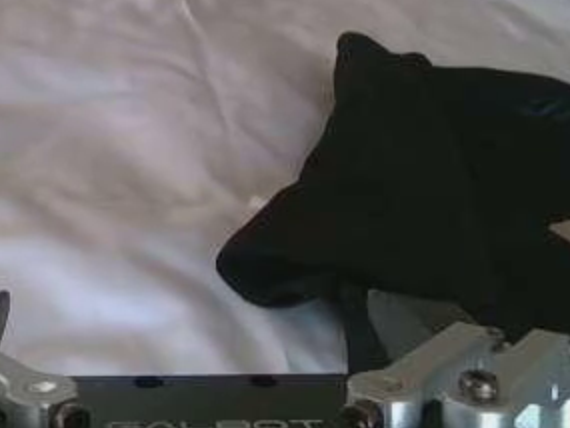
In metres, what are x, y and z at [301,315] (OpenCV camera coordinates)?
(0.005, 0.043, 0.352)

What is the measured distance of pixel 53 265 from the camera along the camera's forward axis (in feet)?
1.139

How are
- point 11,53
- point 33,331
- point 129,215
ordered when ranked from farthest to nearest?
point 11,53 > point 129,215 > point 33,331

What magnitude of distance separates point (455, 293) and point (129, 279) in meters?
0.140

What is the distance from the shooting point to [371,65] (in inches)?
21.32

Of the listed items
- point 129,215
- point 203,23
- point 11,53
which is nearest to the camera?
point 129,215

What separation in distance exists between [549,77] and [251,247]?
40.0cm

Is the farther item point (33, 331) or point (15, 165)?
point (15, 165)

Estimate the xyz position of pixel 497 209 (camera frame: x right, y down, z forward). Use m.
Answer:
(0.119, -0.004, 0.483)

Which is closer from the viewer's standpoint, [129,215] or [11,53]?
[129,215]

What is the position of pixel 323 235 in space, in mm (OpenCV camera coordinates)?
(16, 9, 376)

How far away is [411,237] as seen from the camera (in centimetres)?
39.0

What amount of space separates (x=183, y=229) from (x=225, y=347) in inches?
3.17

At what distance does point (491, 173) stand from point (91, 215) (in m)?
0.264

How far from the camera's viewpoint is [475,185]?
50.3 centimetres

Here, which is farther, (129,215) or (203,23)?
(203,23)

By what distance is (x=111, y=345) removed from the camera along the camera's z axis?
1.042ft

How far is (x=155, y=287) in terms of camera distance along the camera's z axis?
0.345 meters

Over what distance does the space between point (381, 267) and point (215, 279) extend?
2.86 inches

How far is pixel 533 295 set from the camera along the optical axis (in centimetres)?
41.0

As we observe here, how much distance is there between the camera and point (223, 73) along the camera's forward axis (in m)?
0.553

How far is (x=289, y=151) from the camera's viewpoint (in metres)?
0.491

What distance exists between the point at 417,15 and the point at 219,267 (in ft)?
1.653
